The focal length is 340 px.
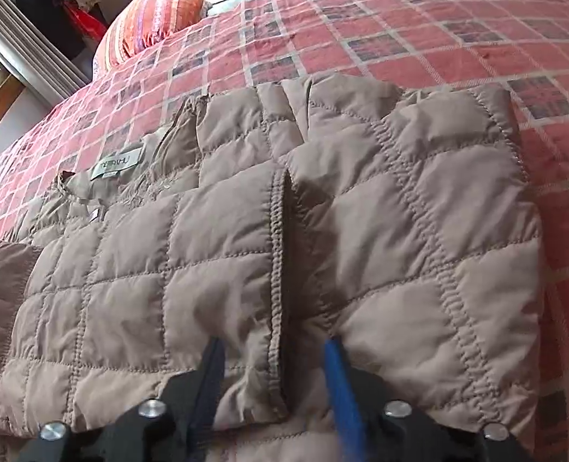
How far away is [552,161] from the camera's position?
0.156 meters

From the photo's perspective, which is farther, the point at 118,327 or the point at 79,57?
the point at 79,57

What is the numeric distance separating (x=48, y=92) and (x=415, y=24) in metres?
1.985

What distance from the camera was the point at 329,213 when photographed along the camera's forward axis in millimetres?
153

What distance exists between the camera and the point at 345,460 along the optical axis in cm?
10.4

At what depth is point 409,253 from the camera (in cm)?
13.0

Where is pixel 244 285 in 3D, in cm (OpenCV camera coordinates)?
(-1.7, 2.3, 13.9)

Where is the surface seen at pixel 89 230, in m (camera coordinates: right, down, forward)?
(-0.132, -0.003, 0.201)

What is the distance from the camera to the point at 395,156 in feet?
0.491

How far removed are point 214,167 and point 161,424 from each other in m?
0.181

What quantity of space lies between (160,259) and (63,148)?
393 millimetres

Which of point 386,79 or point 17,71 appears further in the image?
point 17,71

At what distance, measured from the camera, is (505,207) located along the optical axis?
11.8cm

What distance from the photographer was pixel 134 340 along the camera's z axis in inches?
5.73

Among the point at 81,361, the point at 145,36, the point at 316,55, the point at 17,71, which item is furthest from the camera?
the point at 17,71

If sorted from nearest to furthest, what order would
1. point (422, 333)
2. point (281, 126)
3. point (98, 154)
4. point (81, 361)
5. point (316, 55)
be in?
point (422, 333) < point (81, 361) < point (281, 126) < point (316, 55) < point (98, 154)

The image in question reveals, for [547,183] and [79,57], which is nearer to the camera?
[547,183]

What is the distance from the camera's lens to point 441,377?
0.103 meters

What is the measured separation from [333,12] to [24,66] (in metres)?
1.902

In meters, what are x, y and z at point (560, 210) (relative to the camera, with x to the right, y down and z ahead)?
(0.155, -0.017, 0.141)

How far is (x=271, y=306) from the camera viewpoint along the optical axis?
0.435 feet

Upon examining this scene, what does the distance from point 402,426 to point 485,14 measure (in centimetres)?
38.0

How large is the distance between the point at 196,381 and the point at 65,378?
11.9 centimetres
